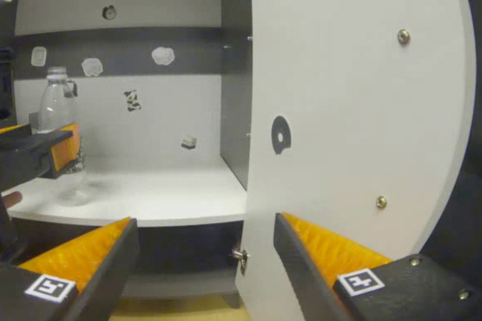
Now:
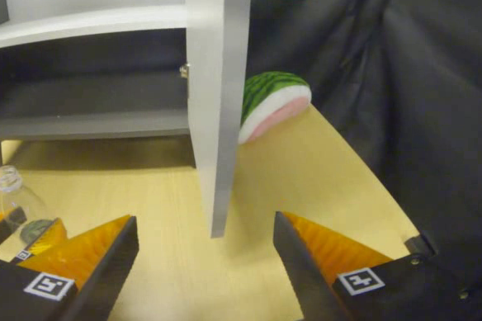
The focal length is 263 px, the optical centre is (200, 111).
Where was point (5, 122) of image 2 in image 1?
hidden
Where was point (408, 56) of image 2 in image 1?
hidden
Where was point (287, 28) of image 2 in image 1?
hidden
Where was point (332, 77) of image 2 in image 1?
hidden
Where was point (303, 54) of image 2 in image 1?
hidden
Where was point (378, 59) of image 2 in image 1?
hidden
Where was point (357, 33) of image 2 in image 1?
hidden
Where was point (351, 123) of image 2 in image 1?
hidden
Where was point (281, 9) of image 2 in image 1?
hidden
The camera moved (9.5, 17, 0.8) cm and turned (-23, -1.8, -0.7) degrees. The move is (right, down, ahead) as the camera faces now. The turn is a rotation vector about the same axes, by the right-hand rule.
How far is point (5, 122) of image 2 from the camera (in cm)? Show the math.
In image 1: hidden, so can't triangulate
Depth by eye ~ 45.9 cm
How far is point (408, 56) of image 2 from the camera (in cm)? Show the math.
In image 1: hidden, so can't triangulate
Depth by eye ~ 63.1 cm
